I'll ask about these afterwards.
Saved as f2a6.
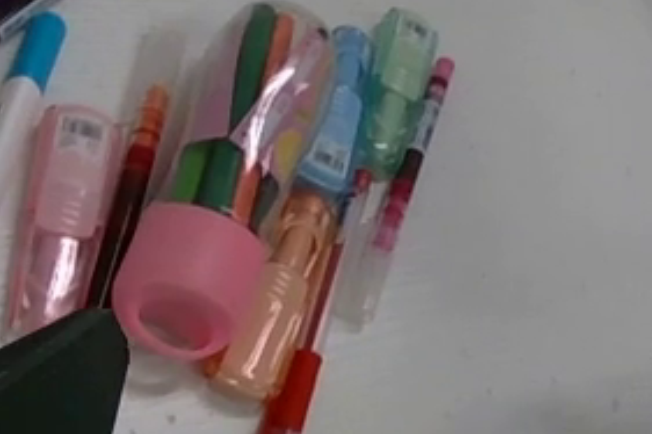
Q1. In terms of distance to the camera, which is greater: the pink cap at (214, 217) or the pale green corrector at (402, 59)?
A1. pale green corrector

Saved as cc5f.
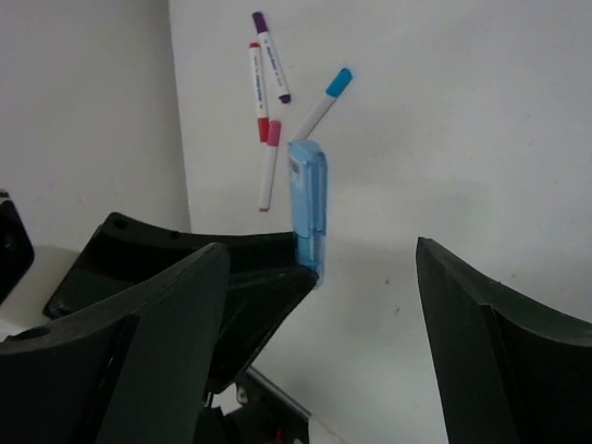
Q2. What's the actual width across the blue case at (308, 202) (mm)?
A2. 18

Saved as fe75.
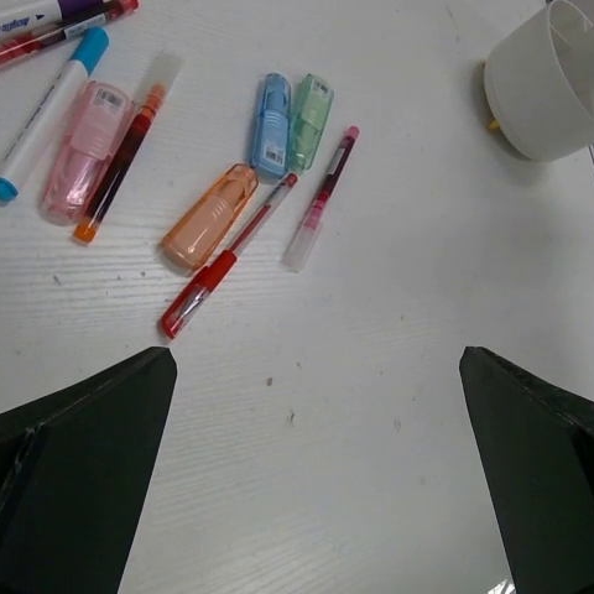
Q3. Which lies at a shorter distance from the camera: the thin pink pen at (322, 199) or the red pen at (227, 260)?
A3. red pen

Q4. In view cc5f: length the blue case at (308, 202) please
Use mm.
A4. 71

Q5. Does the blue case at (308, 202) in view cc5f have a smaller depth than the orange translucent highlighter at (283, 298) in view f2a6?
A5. yes

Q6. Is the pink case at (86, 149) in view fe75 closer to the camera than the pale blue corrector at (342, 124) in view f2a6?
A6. yes

